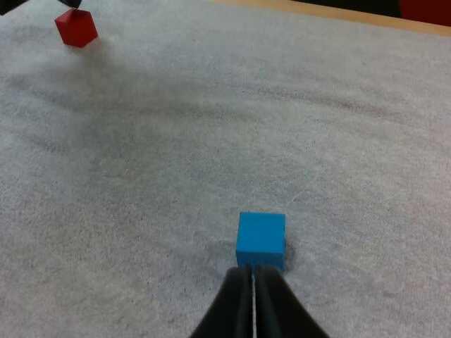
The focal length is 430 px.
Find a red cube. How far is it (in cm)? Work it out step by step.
Pixel: (75, 26)
Edges: (60, 34), (92, 21)
Apparent size = √((92 - 60)² + (34 - 21)²) = 35 px
Physical size ≈ 5.0 cm
Depth = focal length · physical size / apparent size = 430 · 5.0 / 35 = 61.4 cm
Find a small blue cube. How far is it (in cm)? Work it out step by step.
Pixel: (261, 241)
Edges: (237, 240), (285, 242)
Apparent size = √((285 - 237)² + (242 - 240)²) = 48 px
Physical size ≈ 4.0 cm
Depth = focal length · physical size / apparent size = 430 · 4.0 / 48 = 35.8 cm
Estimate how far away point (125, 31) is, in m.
0.661
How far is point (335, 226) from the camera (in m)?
0.397
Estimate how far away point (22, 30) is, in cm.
68.8
